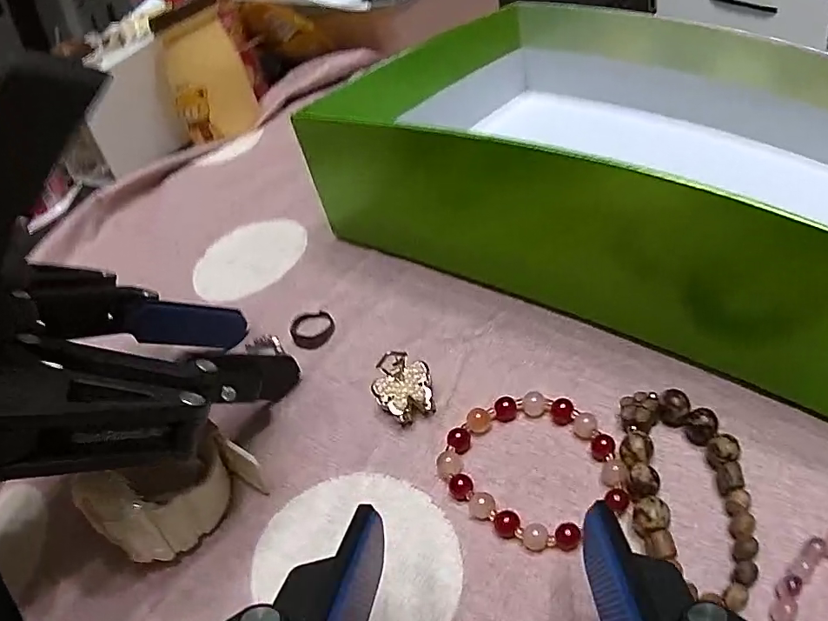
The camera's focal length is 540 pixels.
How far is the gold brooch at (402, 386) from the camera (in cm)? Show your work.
True size ≈ 2.1 cm
Edges: (375, 400), (429, 373)
Size in pixels = √((429 - 375)² + (400 - 373)²) = 60 px
Depth = focal length × true size / size in pixels = 540 × 2.1 / 60 = 18.9 cm
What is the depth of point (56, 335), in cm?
15.6
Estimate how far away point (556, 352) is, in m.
0.201
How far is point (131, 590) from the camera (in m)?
0.156
